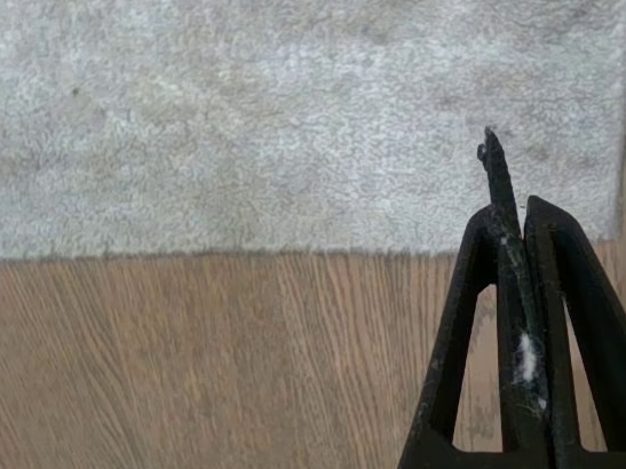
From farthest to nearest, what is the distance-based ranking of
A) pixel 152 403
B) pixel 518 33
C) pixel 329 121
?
pixel 152 403 > pixel 329 121 > pixel 518 33

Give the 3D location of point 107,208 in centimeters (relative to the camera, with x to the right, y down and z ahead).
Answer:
(-12.9, -1.6, 51.8)

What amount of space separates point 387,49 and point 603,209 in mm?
164

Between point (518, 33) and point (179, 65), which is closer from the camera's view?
point (518, 33)

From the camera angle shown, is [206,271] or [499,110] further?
[206,271]

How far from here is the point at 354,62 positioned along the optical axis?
0.443 metres

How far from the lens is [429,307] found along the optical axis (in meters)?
0.507

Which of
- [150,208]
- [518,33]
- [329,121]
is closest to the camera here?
[518,33]

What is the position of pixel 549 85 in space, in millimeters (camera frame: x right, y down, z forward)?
(137, -87, 417)

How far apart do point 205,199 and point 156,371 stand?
148 millimetres

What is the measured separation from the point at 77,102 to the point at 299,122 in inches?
5.43

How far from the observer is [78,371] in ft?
1.921

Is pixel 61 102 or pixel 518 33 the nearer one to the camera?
pixel 518 33

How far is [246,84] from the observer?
46.4 cm

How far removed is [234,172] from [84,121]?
96 mm

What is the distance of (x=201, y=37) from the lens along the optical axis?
1.510ft

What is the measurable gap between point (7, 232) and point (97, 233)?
62mm

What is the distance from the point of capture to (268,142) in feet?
1.556

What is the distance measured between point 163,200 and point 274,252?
0.252 ft

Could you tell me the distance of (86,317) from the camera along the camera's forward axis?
1.856 feet

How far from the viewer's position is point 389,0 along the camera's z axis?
42.6 cm

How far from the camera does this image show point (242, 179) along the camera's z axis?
487mm

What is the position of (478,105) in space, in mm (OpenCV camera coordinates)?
(98, -76, 431)
